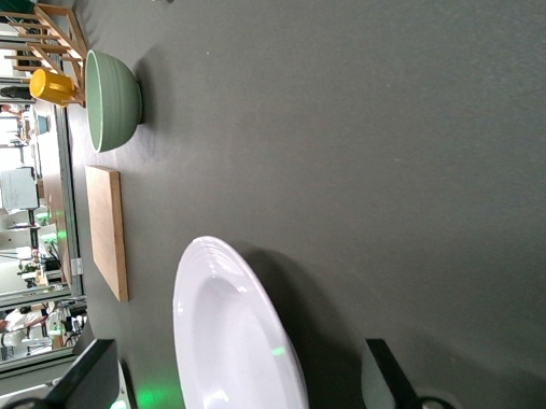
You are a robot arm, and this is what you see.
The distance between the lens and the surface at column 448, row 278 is 171 mm.
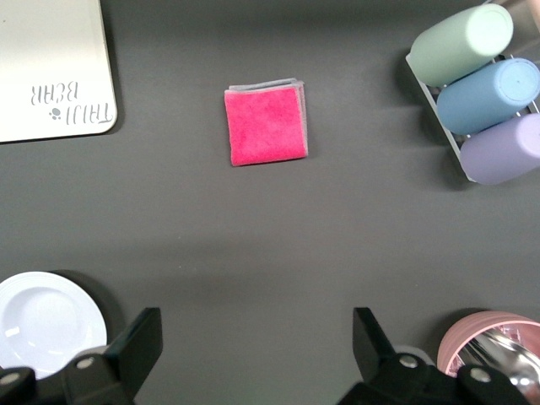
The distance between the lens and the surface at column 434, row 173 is 520 mm.
